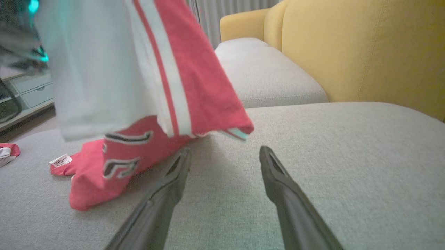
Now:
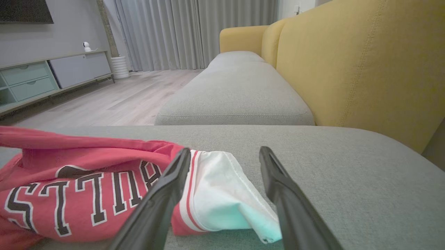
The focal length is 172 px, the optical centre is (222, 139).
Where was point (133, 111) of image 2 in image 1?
hidden
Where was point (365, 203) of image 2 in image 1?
[394, 167]
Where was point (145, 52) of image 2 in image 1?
hidden
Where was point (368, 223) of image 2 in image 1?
[400, 184]
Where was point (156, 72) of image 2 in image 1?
hidden
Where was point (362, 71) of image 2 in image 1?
[376, 42]
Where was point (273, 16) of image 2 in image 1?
out of view
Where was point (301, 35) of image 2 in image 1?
[307, 13]
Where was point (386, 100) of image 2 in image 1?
[403, 71]
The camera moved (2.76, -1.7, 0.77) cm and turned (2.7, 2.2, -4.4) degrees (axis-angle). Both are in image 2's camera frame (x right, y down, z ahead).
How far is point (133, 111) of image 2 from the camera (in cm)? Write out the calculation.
Same point in image 1: hidden, so can't triangulate
Depth by eye ≈ 156.9 cm
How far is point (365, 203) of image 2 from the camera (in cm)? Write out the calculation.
Same point in image 1: (394, 167)
Lens distortion: too large to triangulate
Depth by eye ≈ 19.7 cm
